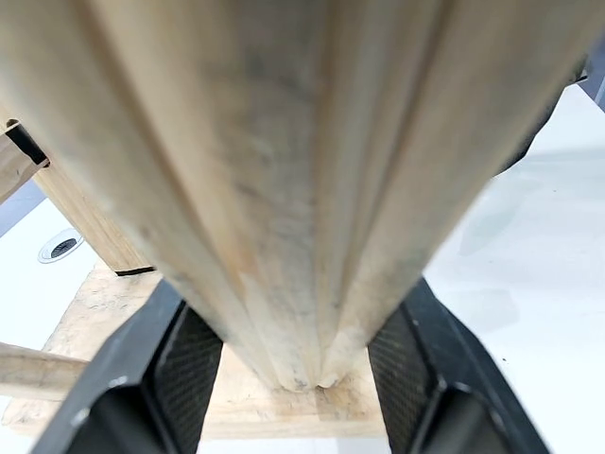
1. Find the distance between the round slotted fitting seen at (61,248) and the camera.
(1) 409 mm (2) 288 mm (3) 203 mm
2
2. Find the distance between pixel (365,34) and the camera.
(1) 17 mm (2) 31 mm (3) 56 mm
2
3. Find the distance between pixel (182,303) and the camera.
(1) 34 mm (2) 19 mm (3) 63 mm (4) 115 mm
3
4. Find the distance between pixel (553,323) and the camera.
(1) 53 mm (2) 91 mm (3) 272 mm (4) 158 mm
4
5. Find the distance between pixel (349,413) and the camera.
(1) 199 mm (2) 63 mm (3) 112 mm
3
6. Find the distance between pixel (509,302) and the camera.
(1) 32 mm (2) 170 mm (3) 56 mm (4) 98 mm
2
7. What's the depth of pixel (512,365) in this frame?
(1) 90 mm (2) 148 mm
2
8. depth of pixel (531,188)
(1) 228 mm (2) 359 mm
1
